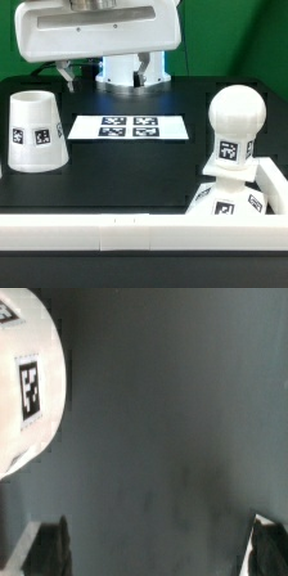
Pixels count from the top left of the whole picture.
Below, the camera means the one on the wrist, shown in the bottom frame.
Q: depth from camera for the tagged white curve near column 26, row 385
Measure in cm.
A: 13cm
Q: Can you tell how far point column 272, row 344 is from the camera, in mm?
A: 200mm
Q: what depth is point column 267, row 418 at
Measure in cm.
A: 21cm
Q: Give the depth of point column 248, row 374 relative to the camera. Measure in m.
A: 0.20m
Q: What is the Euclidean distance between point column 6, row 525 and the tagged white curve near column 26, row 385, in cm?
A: 11cm
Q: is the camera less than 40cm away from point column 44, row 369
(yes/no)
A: yes
